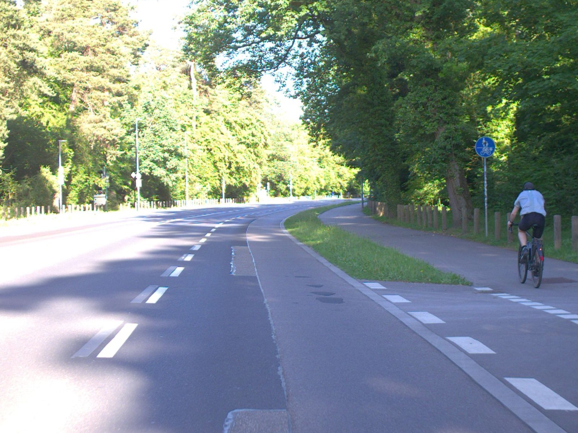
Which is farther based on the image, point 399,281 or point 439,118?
point 439,118

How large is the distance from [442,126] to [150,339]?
30.1 metres

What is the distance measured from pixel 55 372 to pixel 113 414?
205 centimetres

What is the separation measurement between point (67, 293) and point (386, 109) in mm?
41264

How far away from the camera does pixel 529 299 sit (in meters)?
18.8

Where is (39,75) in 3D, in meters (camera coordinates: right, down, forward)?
(-12.87, -7.26, 67.20)

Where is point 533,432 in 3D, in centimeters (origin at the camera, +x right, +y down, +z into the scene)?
(158, 139, 847)

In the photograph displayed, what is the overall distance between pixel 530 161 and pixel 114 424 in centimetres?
4349

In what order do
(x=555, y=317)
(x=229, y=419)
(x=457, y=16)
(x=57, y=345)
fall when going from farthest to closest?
(x=457, y=16) → (x=555, y=317) → (x=57, y=345) → (x=229, y=419)

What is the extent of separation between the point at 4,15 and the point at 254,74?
40.8 feet

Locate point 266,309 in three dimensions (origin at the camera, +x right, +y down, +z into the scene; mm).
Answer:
(-296, 1221, 17302)

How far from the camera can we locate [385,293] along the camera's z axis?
19995 mm

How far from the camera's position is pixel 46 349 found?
1261 centimetres

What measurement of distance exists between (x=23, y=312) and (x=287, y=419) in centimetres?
846

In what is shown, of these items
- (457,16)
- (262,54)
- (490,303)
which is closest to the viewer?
(490,303)

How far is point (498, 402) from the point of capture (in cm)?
962

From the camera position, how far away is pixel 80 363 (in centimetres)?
1170

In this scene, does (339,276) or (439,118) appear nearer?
(339,276)

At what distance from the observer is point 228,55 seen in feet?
203

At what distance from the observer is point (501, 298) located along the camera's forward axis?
19.1 m

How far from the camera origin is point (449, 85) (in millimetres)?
42437

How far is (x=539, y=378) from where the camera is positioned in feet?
35.5

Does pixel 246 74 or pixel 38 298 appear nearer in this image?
pixel 38 298
